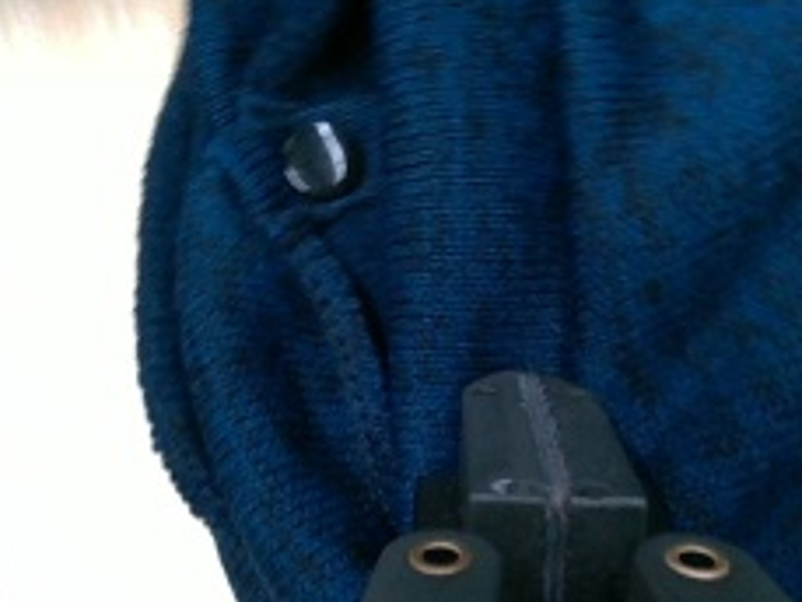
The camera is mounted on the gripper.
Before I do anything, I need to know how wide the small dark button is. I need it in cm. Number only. 1
